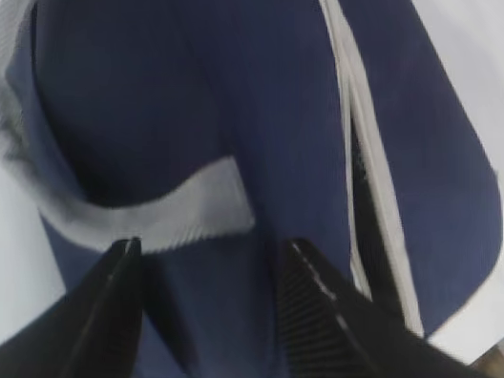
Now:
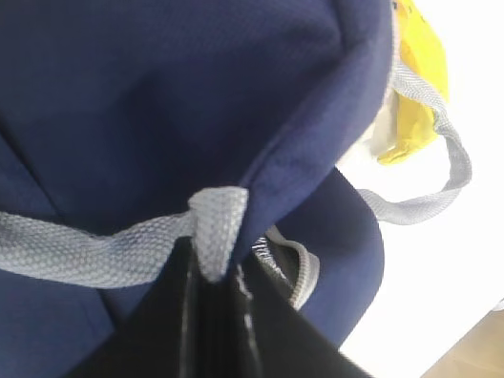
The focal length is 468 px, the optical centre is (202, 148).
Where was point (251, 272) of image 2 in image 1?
on the gripper
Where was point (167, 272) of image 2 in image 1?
on the gripper
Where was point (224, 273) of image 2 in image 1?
on the gripper
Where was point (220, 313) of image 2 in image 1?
on the gripper
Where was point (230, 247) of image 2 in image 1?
moved
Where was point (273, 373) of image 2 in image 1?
on the gripper
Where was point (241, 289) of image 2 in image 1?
on the gripper
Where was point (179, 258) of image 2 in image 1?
on the gripper
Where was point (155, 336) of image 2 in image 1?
on the gripper
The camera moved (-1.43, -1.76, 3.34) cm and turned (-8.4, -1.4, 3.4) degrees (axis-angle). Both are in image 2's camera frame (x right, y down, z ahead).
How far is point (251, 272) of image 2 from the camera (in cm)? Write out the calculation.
In image 1: it moves with the camera, so can't triangulate
Depth by eye ≈ 9.7 cm
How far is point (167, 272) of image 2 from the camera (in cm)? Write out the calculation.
In image 1: it moves with the camera, so can't triangulate
Depth by eye ≈ 9.7 cm
